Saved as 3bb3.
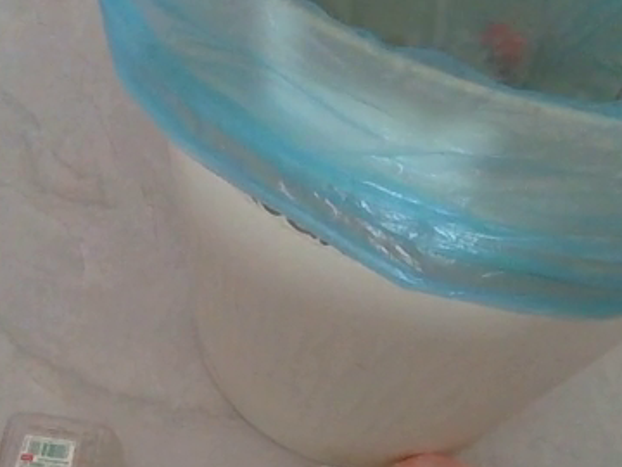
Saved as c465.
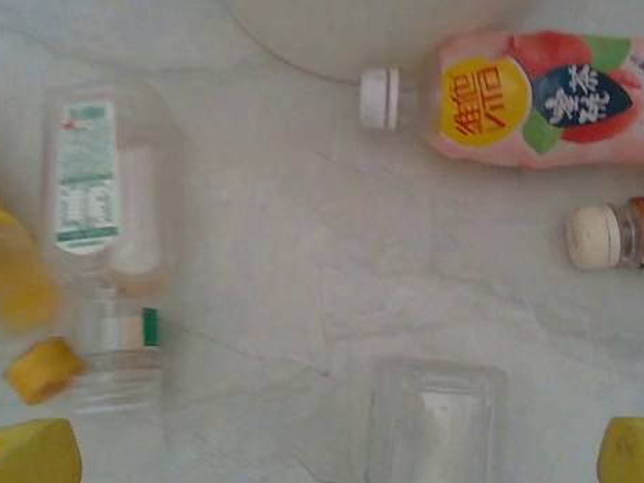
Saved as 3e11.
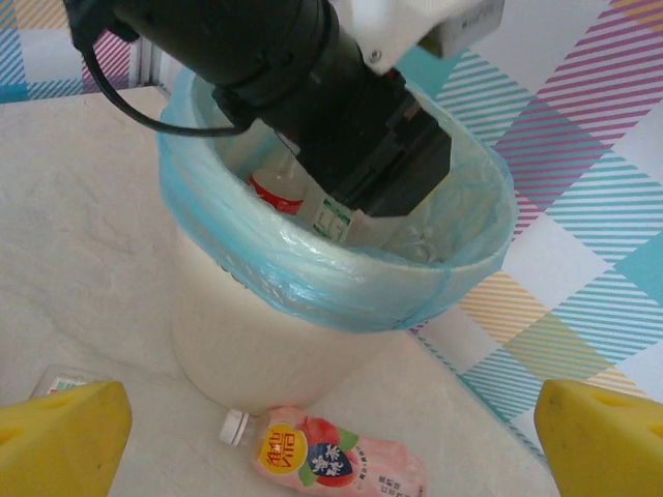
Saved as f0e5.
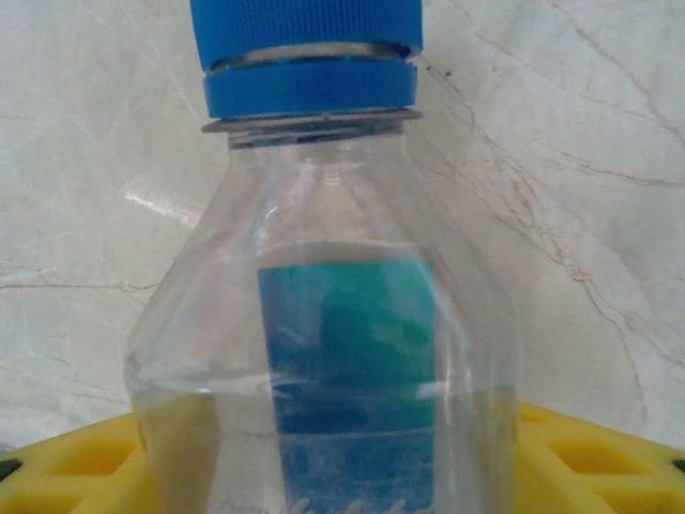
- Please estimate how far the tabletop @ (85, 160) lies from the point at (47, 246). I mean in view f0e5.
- 28 millimetres.
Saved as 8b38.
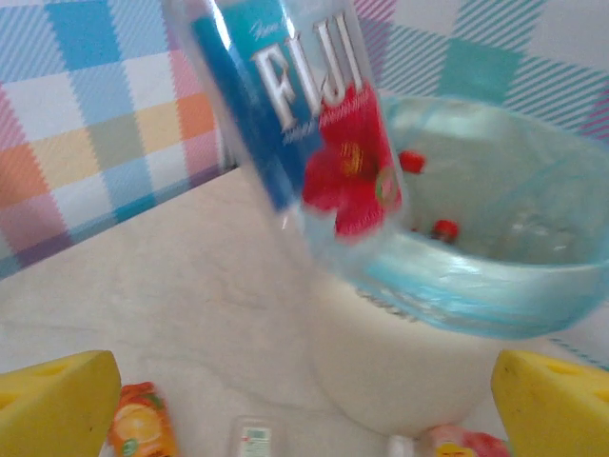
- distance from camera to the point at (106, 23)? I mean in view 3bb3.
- 200 millimetres.
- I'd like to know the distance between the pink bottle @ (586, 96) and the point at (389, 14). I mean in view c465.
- 100 millimetres.
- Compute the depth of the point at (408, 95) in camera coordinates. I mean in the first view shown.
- 146 millimetres.
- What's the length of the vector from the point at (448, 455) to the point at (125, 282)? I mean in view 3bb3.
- 230 millimetres.
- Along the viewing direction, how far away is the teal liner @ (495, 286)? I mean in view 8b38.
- 217 millimetres.
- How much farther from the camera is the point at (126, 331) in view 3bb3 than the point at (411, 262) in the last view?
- 192 millimetres.
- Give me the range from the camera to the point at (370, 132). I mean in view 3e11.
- 195 millimetres.
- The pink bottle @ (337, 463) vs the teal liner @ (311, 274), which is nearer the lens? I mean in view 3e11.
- The teal liner.
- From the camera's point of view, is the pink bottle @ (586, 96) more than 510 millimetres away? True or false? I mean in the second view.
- False.
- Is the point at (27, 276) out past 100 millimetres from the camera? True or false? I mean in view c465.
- True.
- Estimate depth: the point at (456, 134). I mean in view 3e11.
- 386 millimetres.
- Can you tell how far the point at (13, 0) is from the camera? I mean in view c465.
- 357 millimetres.
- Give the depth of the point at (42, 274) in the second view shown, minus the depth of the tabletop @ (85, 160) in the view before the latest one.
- 190 millimetres.
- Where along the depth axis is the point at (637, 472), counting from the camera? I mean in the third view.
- 65 millimetres.
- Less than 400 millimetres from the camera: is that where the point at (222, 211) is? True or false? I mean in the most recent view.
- False.
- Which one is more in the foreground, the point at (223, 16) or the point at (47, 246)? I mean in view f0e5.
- The point at (223, 16).
